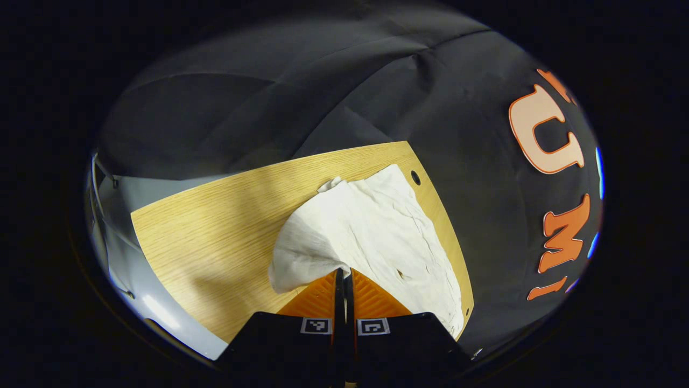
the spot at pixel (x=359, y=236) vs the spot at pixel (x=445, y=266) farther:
The spot at pixel (x=445, y=266).
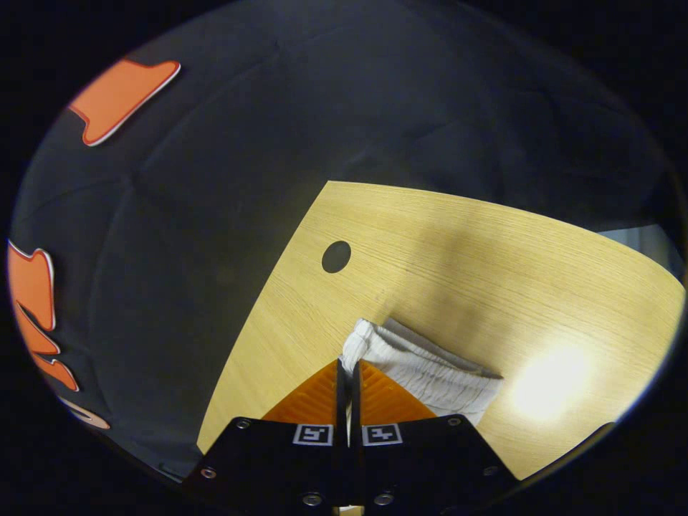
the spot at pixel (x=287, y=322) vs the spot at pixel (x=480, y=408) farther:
The spot at pixel (x=287, y=322).
